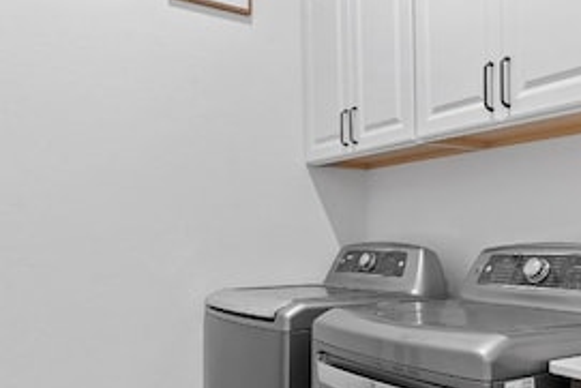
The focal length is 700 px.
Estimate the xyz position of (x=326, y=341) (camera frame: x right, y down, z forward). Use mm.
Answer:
(94, 368, 1721)

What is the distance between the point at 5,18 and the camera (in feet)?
7.79

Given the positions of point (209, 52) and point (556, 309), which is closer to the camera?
point (556, 309)

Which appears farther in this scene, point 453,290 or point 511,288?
point 453,290

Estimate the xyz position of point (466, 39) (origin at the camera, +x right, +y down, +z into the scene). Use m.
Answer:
(0.52, -0.45, 2.07)

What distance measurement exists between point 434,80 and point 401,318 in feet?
2.87

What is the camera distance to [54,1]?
2.46 meters

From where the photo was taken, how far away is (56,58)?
96.4 inches

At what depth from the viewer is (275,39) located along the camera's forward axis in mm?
2869

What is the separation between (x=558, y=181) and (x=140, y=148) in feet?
4.68

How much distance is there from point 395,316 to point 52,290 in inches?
48.9

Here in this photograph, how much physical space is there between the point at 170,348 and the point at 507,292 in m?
1.24

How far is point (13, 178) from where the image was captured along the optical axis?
7.71 ft

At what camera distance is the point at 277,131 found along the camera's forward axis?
285cm

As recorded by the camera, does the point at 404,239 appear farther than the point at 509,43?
Yes

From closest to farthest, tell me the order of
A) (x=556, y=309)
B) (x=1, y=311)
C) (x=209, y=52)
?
(x=556, y=309)
(x=1, y=311)
(x=209, y=52)

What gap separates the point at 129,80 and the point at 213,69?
12.6 inches

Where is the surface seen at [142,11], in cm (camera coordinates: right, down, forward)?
(-50, -63, 261)

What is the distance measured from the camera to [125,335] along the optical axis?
8.19 ft

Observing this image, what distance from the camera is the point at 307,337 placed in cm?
200

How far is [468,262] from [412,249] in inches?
8.1

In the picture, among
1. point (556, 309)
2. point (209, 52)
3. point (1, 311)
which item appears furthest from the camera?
point (209, 52)

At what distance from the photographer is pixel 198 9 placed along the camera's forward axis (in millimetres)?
2713
